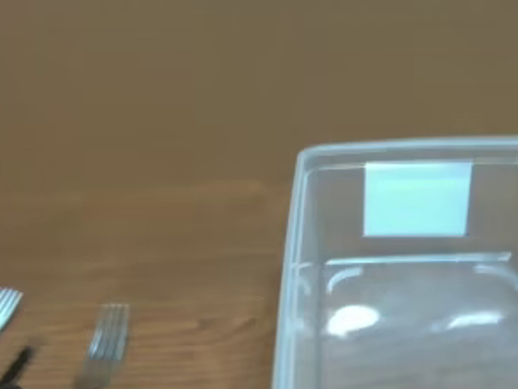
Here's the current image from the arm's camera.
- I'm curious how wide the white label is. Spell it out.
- eight centimetres
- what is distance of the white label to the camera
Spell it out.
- forty-four centimetres
